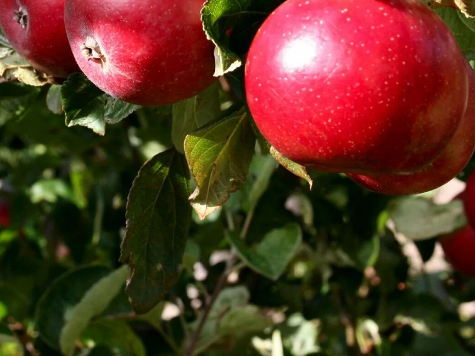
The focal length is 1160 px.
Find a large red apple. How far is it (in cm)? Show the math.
Position in the image: (357, 81)
Edges: (247, 63), (466, 100)
Span in the image = √((466 − 247)² + (100 − 63)²) = 222 px
True span ≈ 7.6 cm
Distance = focal length × true span / span in the image = 1160 × 7.6 / 222 = 39.7 cm
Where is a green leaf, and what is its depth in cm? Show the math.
Position in the image: (156, 228)
Edges: (142, 313), (168, 149)
Span in the image = √((168 − 142)² + (313 − 149)²) = 166 px
True span ≈ 7.1 cm
Distance = focal length × true span / span in the image = 1160 × 7.1 / 166 = 49.6 cm
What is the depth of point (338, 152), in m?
0.40
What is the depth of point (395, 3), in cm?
40.2
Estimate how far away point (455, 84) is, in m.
0.40
